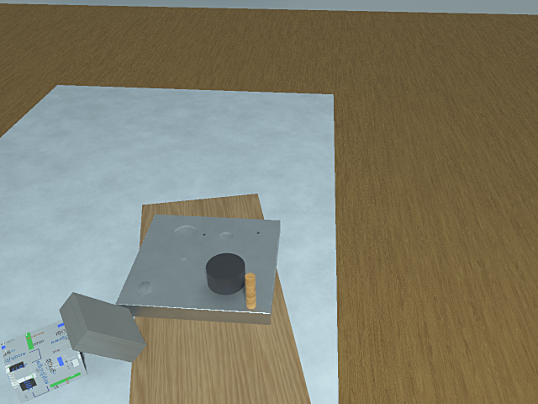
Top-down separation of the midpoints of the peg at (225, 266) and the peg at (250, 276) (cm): 5.9 centimetres
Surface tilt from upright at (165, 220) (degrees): 90 deg
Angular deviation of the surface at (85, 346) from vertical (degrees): 0 deg
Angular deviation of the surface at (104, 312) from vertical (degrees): 43 deg
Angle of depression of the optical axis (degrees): 36 deg
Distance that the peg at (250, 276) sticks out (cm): 5.4 centimetres
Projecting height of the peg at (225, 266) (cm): 2.9 centimetres
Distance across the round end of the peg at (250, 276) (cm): 1.3 centimetres
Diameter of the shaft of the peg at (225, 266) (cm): 5.5 centimetres
